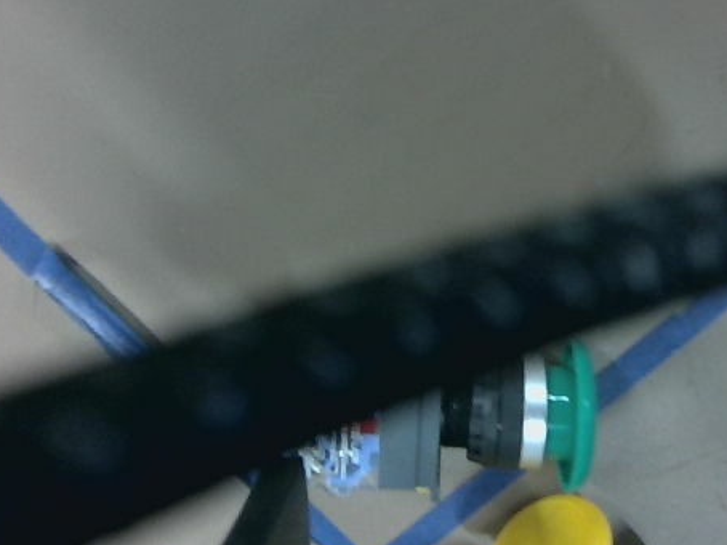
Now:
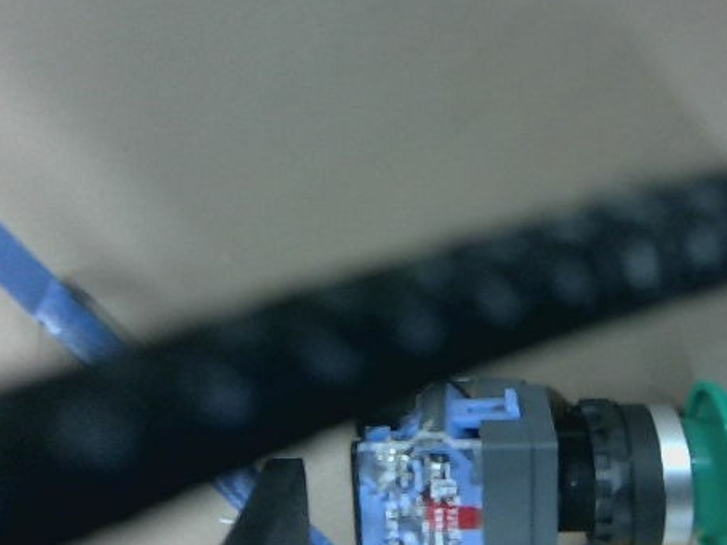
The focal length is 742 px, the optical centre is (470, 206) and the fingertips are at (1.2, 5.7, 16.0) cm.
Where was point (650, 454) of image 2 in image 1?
[516, 388]
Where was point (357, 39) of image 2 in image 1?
[286, 56]
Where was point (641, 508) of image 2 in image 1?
[505, 429]
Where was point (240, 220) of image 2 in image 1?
[198, 198]
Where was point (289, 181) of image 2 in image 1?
[235, 168]
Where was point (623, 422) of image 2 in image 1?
[499, 363]
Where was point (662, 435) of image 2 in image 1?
[528, 374]
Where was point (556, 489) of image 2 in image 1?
[439, 409]
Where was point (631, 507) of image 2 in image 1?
[497, 427]
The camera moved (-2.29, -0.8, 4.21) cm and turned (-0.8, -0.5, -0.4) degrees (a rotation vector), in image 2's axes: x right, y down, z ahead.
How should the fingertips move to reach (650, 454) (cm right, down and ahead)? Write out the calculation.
In image 1: (516, 388)
Lens distortion: small
With the camera's turn undone = (516, 388) rotated by (0.8, 0.5, 0.4) degrees = (521, 377)
Parallax in x = 521 − 650 = -129 px
Pixels from centre = 521 − 470 = 51 px
Depth = (focal length × move right − pixels from centre × move ahead) ÷ parallax = (742 × (-2.29) − 51 × 4.21) ÷ (-129) = (-1699.18 − 214.71) ÷ (-129) = -1913.89 ÷ (-129) = 14.8 cm
Right of the camera = (x − centre x) × depth ÷ focal length = (650 − 470) × 14.8 ÷ 742 = 3.6 cm
Down from the camera = (y − centre y) × depth ÷ focal length = (454 − 206) × 14.8 ÷ 742 = 4.9 cm
From the fingertips = (right, down, depth) − fingertips = (3.6, 4.9, 14.8) − (1.2, 5.7, 16.0) = (2.4, -0.8, -1.2) cm
Between the fingers? maybe
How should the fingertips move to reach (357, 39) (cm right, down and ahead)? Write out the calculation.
In image 1: (286, 56)
Lens distortion: small
With the camera's turn undone = (286, 56) rotated by (0.8, 0.5, 0.4) degrees = (293, 44)
Parallax in x = 293 − 357 = -64 px
Pixels from centre = 293 − 470 = -177 px
Depth = (focal length × move right − pixels from centre × move ahead) ÷ parallax = (742 × (-2.29) − (-177) × 4.21) ÷ (-64) = (-1699.18 − (-745.17)) ÷ (-64) = -954.01 ÷ (-64) = 14.9 cm
Right of the camera = (x − centre x) × depth ÷ focal length = (357 − 470) × 14.9 ÷ 742 = -2.3 cm
Down from the camera = (y − centre y) × depth ÷ focal length = (39 − 206) × 14.9 ÷ 742 = -3.4 cm
From the fingertips = (right, down, depth) − fingertips = (-2.3, -3.4, 14.9) − (1.2, 5.7, 16.0) = (-3.5, -9.1, -1.1) cm
Between the fingers? no
